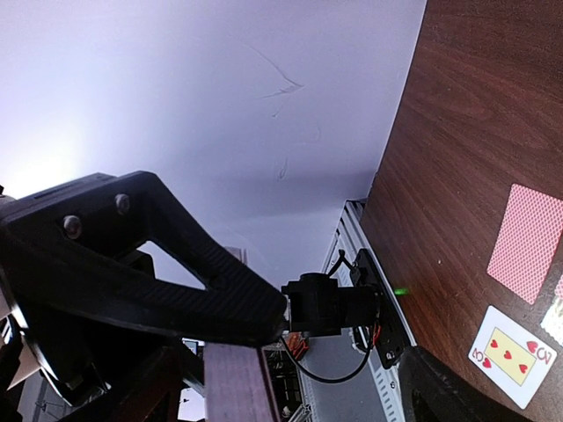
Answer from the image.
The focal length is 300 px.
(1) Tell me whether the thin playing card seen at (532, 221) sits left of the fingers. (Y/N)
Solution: N
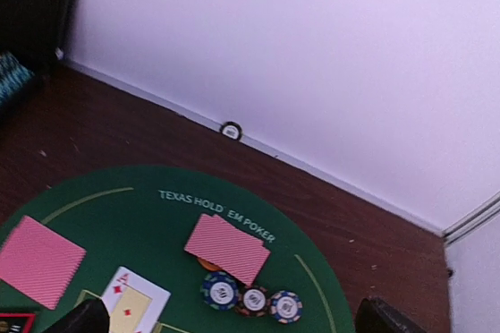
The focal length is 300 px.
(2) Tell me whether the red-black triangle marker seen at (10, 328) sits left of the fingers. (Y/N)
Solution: Y
